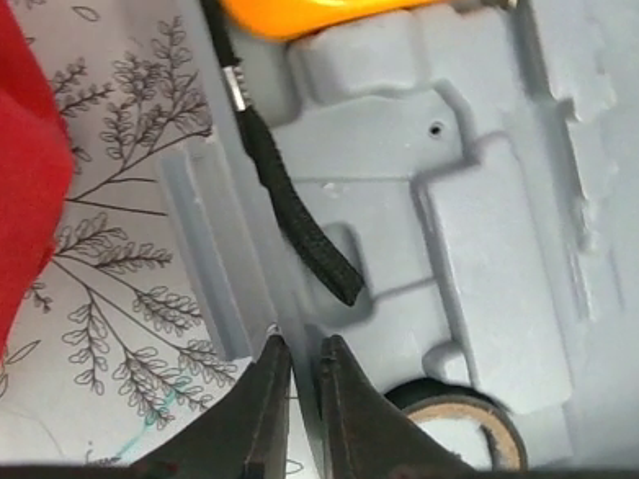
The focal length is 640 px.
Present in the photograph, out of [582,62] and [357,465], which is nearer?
[357,465]

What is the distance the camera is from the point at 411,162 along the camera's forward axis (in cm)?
14.6

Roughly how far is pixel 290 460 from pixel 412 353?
0.141 feet

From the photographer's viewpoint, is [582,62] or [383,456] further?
[582,62]

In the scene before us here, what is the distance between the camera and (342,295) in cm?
14.5

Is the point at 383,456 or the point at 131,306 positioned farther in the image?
the point at 131,306

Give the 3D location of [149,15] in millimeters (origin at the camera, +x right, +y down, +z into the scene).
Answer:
(-39, -51, 146)

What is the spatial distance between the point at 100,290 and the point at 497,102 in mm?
103

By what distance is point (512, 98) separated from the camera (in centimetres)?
14.8

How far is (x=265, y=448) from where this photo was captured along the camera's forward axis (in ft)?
0.272

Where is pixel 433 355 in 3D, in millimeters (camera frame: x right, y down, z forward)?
(28, 28, 154)

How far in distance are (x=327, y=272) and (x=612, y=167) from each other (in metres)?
0.080

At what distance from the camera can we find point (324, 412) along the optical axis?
0.101 m

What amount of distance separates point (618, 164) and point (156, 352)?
0.417ft

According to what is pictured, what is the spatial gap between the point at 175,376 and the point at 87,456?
30mm

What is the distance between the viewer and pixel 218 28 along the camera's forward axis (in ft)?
0.423

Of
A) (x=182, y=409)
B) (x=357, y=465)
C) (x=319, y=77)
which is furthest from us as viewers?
(x=182, y=409)

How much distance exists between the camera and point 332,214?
14.4cm

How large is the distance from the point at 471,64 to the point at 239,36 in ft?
0.167

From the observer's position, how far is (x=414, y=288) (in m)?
0.151

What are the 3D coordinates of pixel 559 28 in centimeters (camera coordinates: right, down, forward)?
(5.4, -4.7, 14.4)

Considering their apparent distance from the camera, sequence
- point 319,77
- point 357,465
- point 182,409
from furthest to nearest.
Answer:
point 182,409 → point 319,77 → point 357,465

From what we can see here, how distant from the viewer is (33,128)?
0.454 feet
